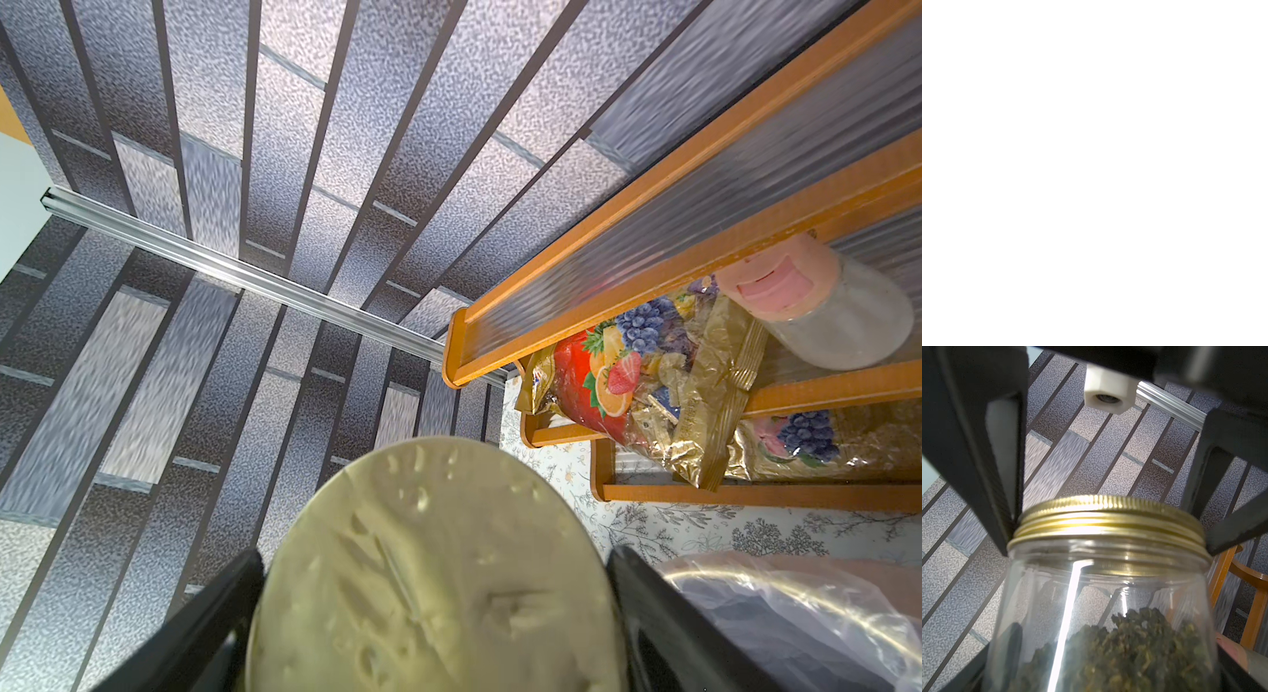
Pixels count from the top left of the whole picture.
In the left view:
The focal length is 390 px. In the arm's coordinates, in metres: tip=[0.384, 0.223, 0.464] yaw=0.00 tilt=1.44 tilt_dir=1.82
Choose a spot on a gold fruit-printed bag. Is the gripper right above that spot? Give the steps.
Gold fruit-printed bag: at (651, 384)
Going straight down, the gripper lands at: (857, 667)
Gap right in the image: about -0.044 m
Gap up in the image: about 0.205 m
Image right, in the arm's axes = (cos(yaw), sin(yaw)) = (cos(0.00), sin(0.00)) = (1.000, 0.000)
Image up, in the arm's axes = (-sin(yaw), cos(yaw)) = (0.000, 1.000)
Move = gap right * image right + gap up * image up = -0.044 * (1.000, 0.000) + 0.205 * (0.000, 1.000) = (-0.044, 0.205) m
New position = tip + move = (0.384, 0.223) + (-0.044, 0.205) = (0.340, 0.428) m
Distance to move = sqrt((-0.044)^2 + 0.205^2) = 0.210 m
Lined up (within 0.02 m)? 0.210 >= 0.02, so no
